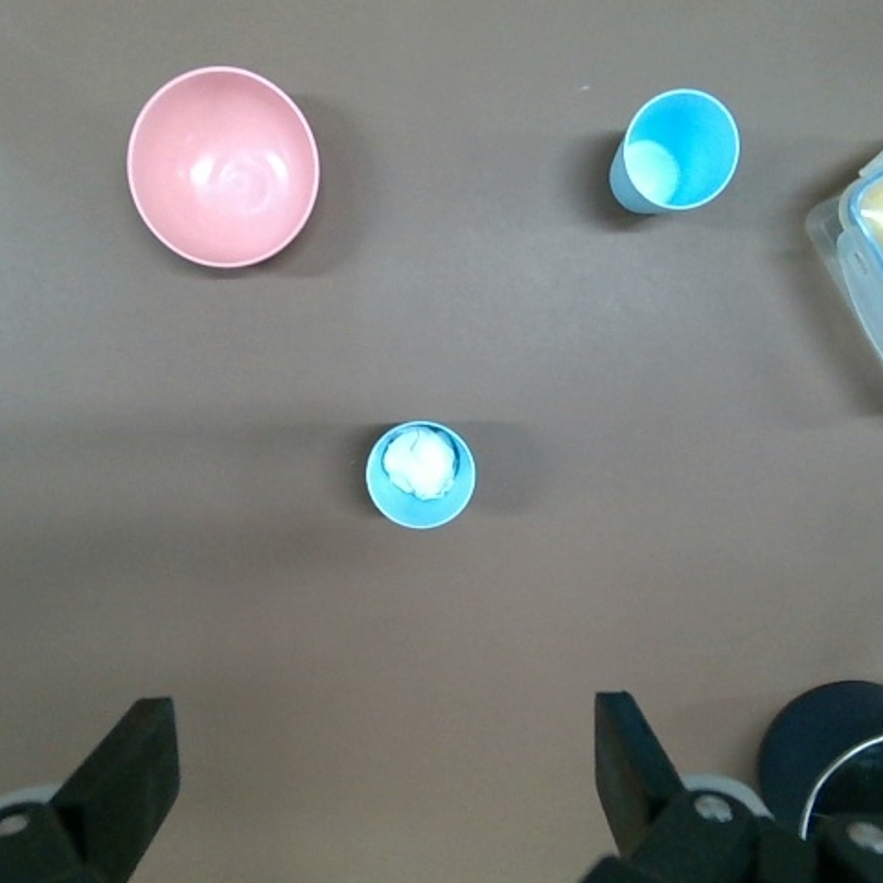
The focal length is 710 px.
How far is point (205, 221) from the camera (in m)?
0.532
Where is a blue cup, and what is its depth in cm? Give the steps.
Pixel: (677, 155)
Edge pixels: (626, 130), (728, 181)
Apparent size = √((728 - 626)² + (181 - 130)²) = 114 px
Physical size ≈ 8.3 cm
Depth = focal length · physical size / apparent size = 710 · 8.3 / 114 = 51.7 cm
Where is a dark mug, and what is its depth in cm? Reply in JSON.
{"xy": [854, 745], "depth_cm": 53.2}
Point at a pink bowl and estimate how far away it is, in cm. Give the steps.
Pixel: (223, 160)
Edge pixels: (223, 67), (223, 265)
Apparent size = 265 - 67 = 198 px
Physical size ≈ 13.5 cm
Depth = focal length · physical size / apparent size = 710 · 13.5 / 198 = 48.4 cm
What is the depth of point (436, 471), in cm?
56.3
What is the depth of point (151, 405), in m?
0.572
